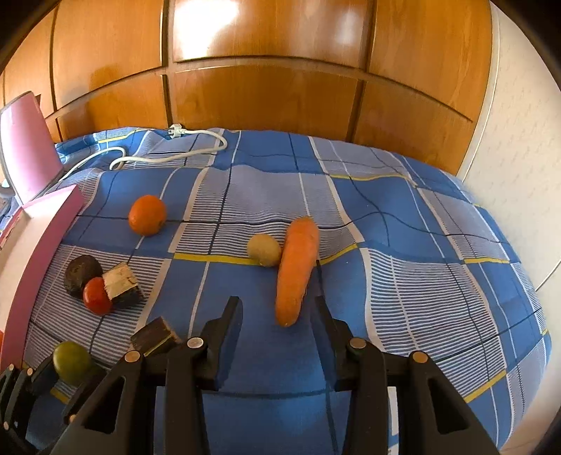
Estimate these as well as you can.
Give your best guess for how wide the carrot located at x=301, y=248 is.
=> roughly 0.9 inches
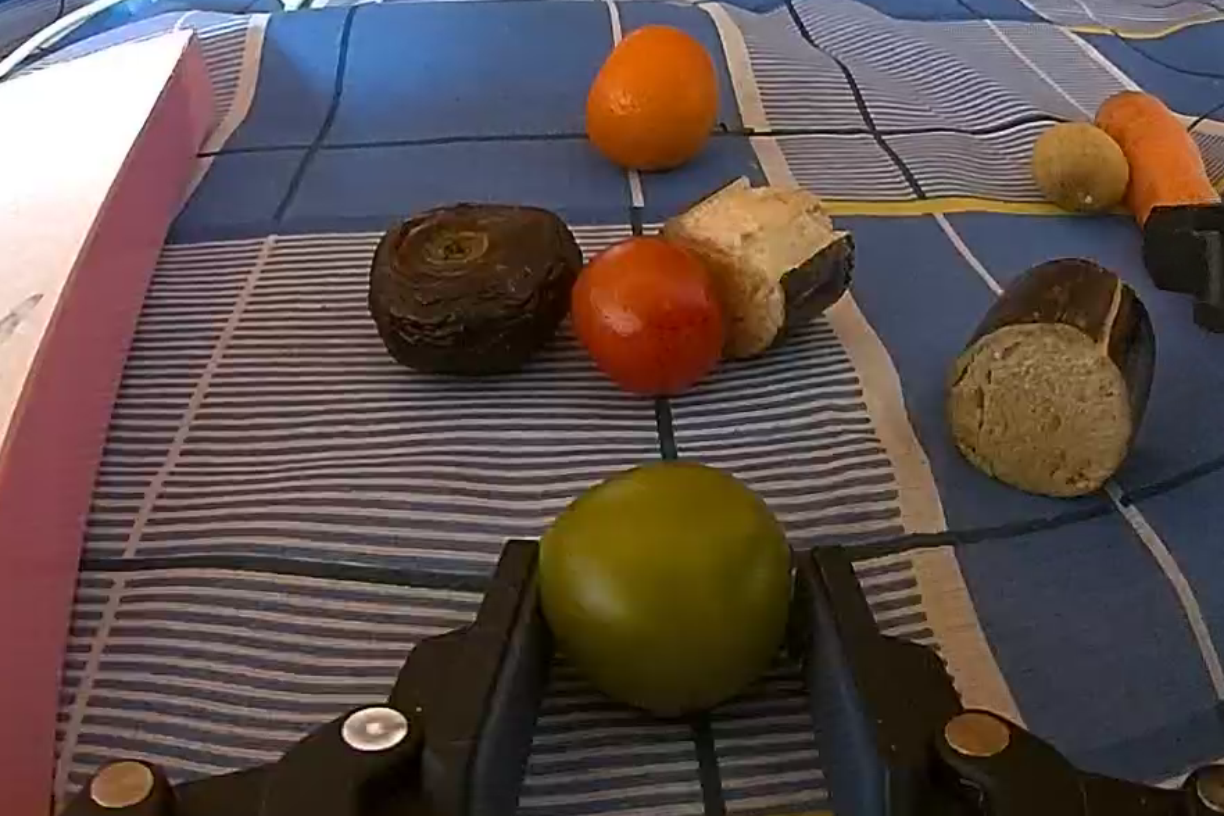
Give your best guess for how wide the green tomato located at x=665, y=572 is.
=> roughly 1.2 inches
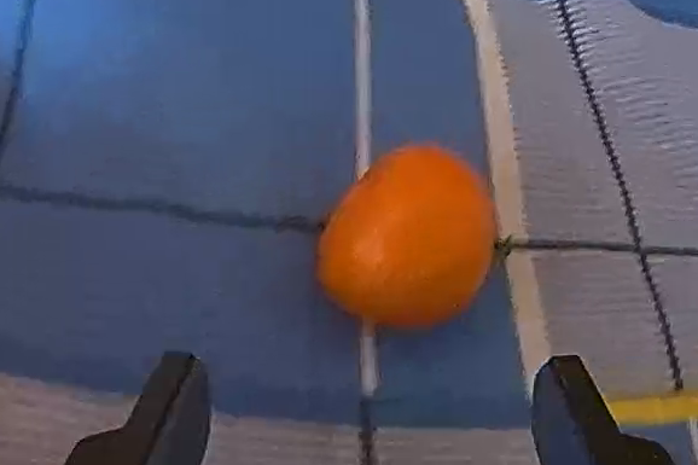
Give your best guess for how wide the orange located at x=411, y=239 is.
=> roughly 1.3 inches
